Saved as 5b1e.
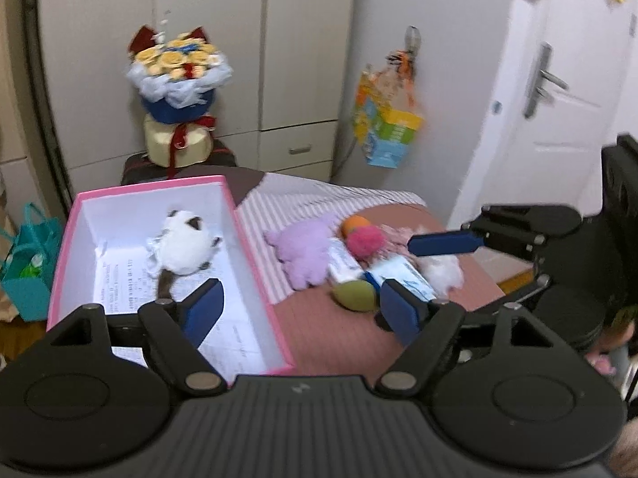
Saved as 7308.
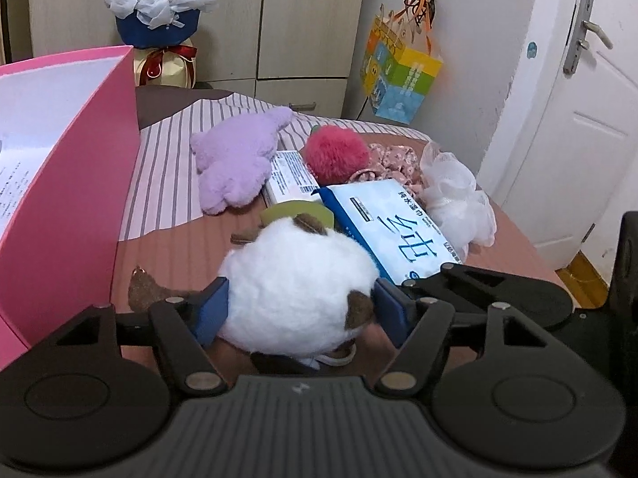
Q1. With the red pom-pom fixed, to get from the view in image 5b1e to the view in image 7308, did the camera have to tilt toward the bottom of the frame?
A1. Yes

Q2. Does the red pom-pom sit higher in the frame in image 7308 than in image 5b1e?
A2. Yes

